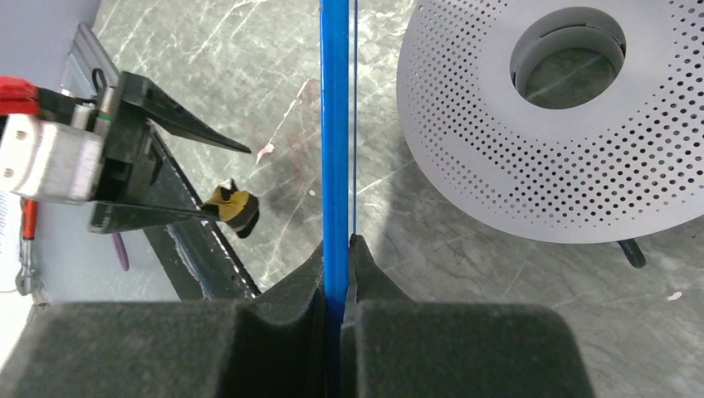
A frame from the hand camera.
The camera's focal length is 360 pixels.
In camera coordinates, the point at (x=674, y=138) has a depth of 17 cm.
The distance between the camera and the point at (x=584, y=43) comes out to 23 cm.
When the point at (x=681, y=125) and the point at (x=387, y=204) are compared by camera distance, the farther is the point at (x=387, y=204).
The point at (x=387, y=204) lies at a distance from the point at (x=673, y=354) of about 22 cm.
